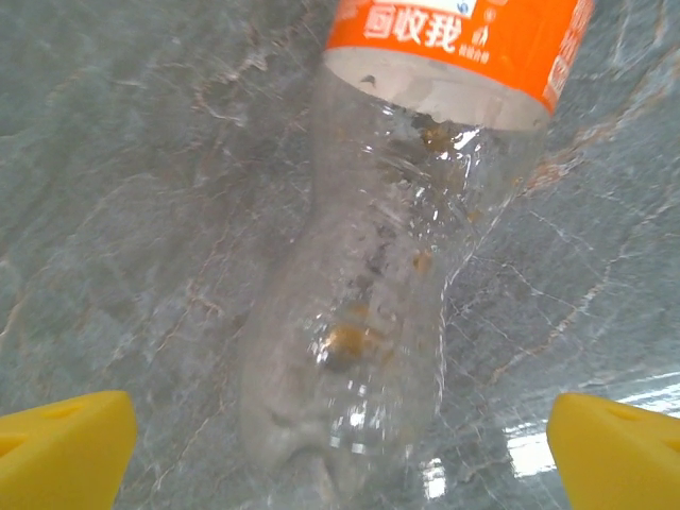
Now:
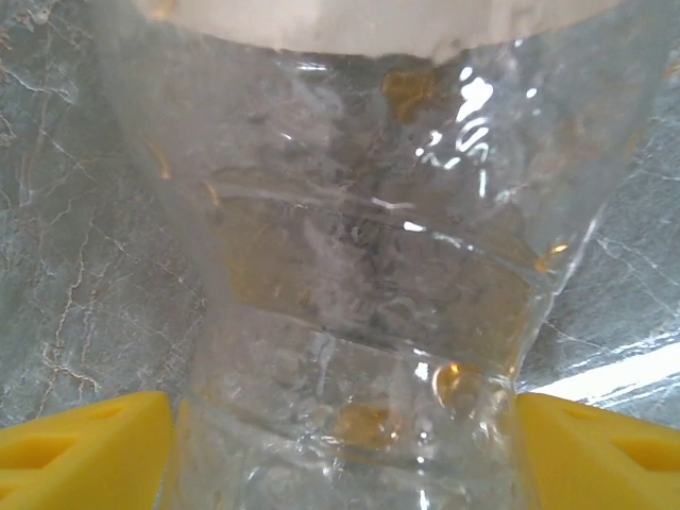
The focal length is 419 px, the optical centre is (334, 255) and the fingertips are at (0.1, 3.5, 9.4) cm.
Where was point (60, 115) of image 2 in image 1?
[231, 133]
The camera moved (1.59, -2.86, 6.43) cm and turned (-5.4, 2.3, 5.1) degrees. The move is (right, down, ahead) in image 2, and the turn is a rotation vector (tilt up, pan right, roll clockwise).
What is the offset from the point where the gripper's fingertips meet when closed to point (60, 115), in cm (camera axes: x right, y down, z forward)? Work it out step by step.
Match in image 1: (231, 133)
Lens distortion: small
Corrected for the turn = (231, 133) rotated by (5.4, -2.3, -5.1) degrees = (197, 98)
Disparity in x = 197 - 60 = 137 px
Pixels from centre = 197 - 334 = -137 px
Depth = (focal length × move right - pixels from centre × move ahead) / disparity = (419 × 1.59 - (-137) × 6.43) / 137 = (666.21 - (-880.91)) / 137 = 1547.12 / 137 = 11.3 cm
Right of the camera = (x - centre x) × depth / focal length = (60 - 334) × 11.3 / 419 = -7.4 cm
Down from the camera = (y - centre y) × depth / focal length = (115 - 255) × 11.3 / 419 = -3.8 cm
Offset = (right, down, depth) - fingertips = (-7.4, -3.8, 11.3) - (0.1, 3.5, 9.4) = (-7.5, -7.3, 1.9) cm
Between the fingers? no
